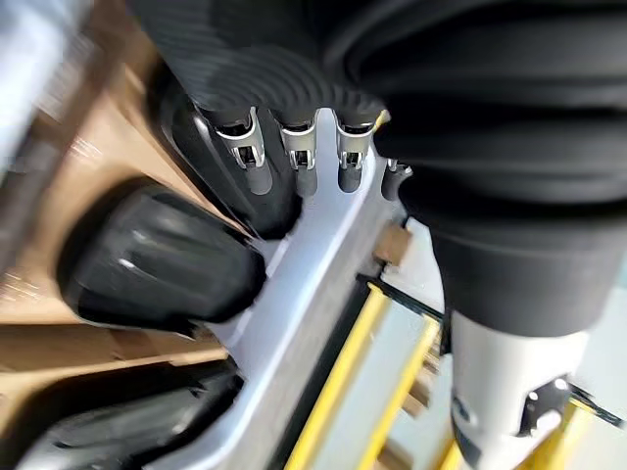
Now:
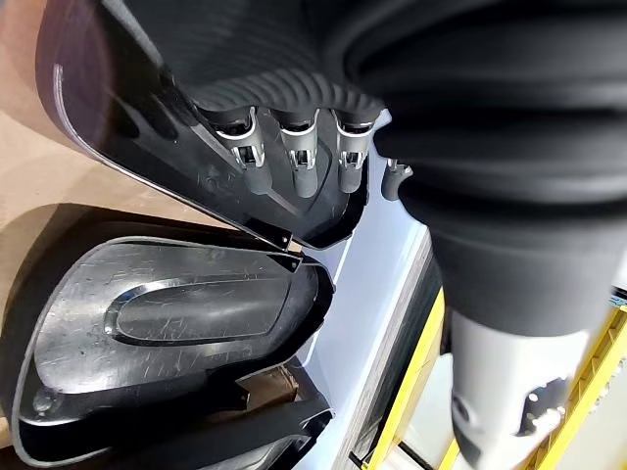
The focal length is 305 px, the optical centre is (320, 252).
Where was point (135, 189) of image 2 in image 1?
[166, 172]
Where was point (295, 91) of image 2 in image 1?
on the gripper
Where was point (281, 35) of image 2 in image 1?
on the gripper
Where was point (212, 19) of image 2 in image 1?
on the gripper
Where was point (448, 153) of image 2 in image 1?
on the gripper
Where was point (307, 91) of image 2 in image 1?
on the gripper
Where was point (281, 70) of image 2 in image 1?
on the gripper
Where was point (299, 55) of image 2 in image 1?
on the gripper
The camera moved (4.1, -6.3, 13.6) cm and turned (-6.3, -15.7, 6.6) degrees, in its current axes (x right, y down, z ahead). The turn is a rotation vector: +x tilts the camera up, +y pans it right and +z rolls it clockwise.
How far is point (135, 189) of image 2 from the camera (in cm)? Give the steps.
Match in image 1: (166, 172)
Lens distortion: small
Without the rotation = (166, 172) rotated by (6.3, 15.7, -6.6) degrees = (248, 157)
Disparity in x = 248 − 135 = 113 px
Pixels from centre = 248 − 320 = -72 px
Depth = (focal length × move right − pixels from centre × move ahead) / disparity = (305 × 4.1 − (-72) × 13.6) / 113 = (1250.5 − (-979.2)) / 113 = 2229.7 / 113 = 19.7 cm
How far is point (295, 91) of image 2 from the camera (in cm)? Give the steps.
Match in image 1: it moves with the camera, so can't triangulate
Estimated depth ≈ 7.9 cm
